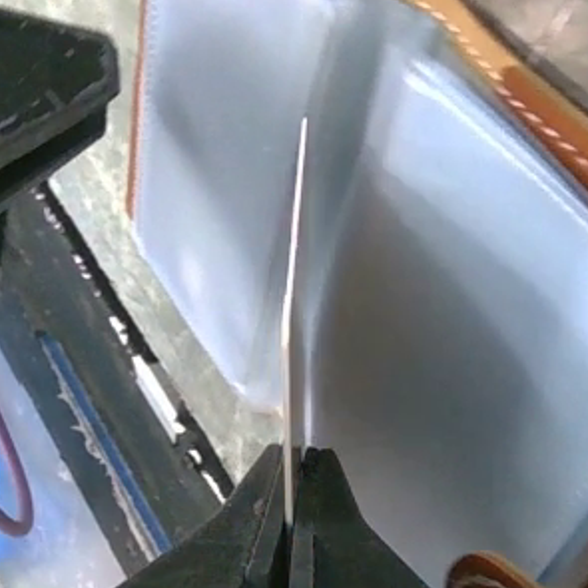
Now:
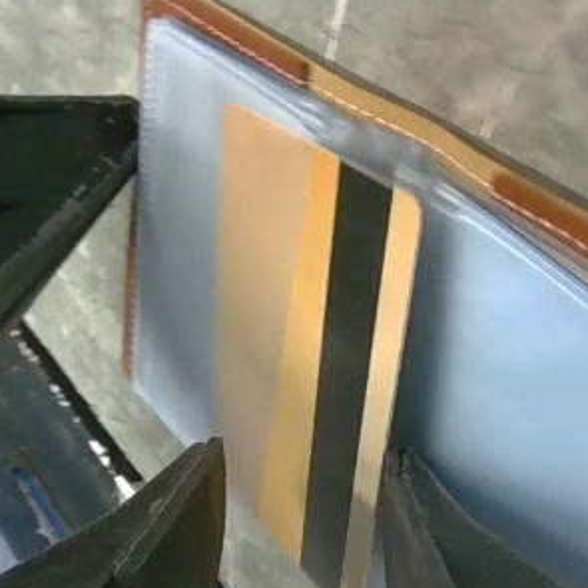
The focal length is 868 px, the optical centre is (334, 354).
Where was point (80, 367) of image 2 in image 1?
[102, 242]
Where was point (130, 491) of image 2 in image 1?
[147, 374]
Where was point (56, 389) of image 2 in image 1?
[79, 260]
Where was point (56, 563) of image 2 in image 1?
on the gripper
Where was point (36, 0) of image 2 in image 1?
out of view
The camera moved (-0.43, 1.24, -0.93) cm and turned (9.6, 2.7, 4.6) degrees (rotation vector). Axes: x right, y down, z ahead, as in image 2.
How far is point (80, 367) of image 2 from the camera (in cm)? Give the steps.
Same point in image 1: (102, 242)
Lens distortion: small
Corrected for the turn = (102, 242) rotated by (-9.6, -2.7, -4.6) degrees = (57, 408)
Shift in y = 408 - 367 = 41 px
Pixels from centre = 408 - 354 = 54 px
Depth = (focal length * move down - pixels from centre * move ahead) / shift = (868 * 1.24 - 54 * (-0.93)) / 41 = (1076.32 - (-50.22)) / 41 = 1126.54 / 41 = 27.5 cm
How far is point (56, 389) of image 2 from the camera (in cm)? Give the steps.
Same point in image 1: (79, 260)
Lens distortion: small
Corrected for the turn = (79, 260) rotated by (-9.6, -2.7, -4.6) degrees = (33, 428)
Shift in y = 428 - 389 = 39 px
Pixels from centre = 428 - 354 = 74 px
Depth = (focal length * move down - pixels from centre * move ahead) / shift = (868 * 1.24 - 74 * (-0.93)) / 39 = (1076.32 - (-68.82)) / 39 = 1145.14 / 39 = 29.4 cm
